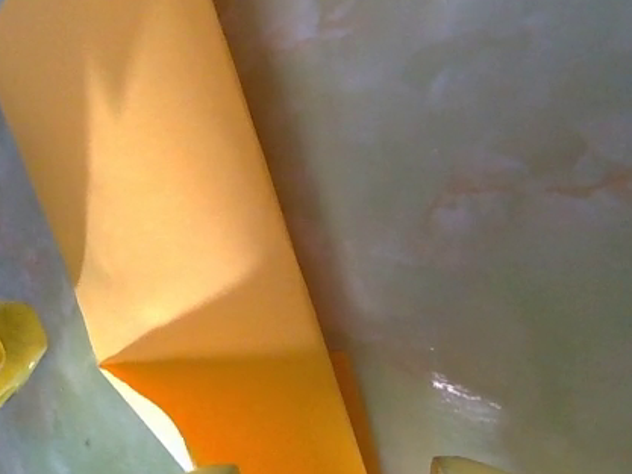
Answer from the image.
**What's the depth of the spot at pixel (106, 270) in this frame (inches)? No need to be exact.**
6 in

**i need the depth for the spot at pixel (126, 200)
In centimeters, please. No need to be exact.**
14 cm

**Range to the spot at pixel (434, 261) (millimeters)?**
98 mm

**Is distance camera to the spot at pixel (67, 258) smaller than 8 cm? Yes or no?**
no

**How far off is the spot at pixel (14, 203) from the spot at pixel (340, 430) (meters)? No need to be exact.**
0.14 m

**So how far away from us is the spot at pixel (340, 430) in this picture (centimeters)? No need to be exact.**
12 cm

